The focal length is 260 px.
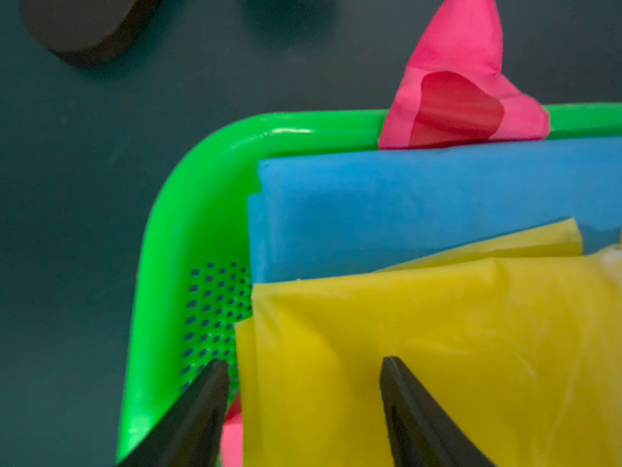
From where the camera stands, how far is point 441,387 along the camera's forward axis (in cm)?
9.7

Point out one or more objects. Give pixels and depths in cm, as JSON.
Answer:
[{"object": "folded yellow raincoat", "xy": [442, 343], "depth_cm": 9.9}]

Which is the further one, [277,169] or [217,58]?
[217,58]

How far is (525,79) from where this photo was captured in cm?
22.2

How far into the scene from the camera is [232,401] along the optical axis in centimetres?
11.7

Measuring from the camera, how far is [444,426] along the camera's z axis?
67 millimetres

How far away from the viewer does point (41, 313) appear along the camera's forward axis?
0.700ft

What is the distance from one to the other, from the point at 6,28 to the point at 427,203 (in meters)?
0.44

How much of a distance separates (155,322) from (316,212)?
0.09 m

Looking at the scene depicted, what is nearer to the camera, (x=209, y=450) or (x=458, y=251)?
(x=209, y=450)

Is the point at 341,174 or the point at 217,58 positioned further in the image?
the point at 217,58

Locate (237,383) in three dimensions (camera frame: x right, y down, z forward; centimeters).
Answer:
(-3.8, 7.1, 13.2)

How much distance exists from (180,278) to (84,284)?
16.8 cm

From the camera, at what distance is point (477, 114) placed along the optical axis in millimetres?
118

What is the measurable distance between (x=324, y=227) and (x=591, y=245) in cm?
11.3

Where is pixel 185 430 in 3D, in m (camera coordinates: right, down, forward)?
(-0.030, 0.044, 0.061)

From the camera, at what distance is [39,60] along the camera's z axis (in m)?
0.24

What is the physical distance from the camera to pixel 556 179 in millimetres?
120
